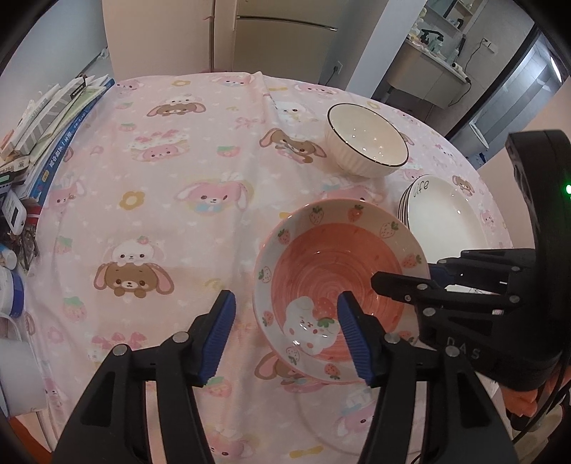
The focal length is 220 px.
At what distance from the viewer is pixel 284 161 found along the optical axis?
258 mm

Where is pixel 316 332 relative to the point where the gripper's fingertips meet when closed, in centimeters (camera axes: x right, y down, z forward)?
(2.5, 3.7, 2.5)

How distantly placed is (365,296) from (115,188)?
0.964 feet

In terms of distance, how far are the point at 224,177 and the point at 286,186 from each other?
71mm

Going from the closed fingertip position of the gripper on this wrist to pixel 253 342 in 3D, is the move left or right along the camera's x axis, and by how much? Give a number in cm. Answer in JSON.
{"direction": "left", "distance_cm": 2.6}

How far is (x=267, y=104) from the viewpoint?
0.284m

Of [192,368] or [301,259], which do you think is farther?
[301,259]

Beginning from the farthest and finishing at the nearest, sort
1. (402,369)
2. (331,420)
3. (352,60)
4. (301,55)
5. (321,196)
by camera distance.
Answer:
(352,60), (301,55), (321,196), (331,420), (402,369)

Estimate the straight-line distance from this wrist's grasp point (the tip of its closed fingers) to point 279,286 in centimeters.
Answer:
1.7

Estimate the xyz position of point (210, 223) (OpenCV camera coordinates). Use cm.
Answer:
(-7.5, -1.5, 21.3)

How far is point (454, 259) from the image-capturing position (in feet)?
0.428

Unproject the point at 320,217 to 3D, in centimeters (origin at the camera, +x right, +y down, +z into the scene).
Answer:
(2.5, -1.4, 15.1)

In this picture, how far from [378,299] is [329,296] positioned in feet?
0.133

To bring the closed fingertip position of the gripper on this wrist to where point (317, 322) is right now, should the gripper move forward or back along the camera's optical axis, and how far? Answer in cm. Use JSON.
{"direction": "forward", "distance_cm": 3.1}

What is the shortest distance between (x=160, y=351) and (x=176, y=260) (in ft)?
0.464

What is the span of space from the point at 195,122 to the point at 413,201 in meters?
0.315

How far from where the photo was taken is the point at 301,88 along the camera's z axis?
13.66 inches

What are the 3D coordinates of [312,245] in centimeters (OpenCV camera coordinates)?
(2.1, 0.5, 16.1)

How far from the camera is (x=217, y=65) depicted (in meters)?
1.014

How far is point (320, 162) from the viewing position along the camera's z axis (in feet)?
0.901

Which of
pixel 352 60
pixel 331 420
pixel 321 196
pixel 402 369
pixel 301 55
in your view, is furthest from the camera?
pixel 352 60

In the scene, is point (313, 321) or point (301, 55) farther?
point (301, 55)

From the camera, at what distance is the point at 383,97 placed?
5.352 feet

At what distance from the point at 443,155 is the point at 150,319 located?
60.1 cm

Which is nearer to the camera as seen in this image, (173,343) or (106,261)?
(173,343)

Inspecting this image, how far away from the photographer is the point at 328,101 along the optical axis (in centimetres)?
34.5

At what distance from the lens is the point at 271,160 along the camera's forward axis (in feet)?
0.841
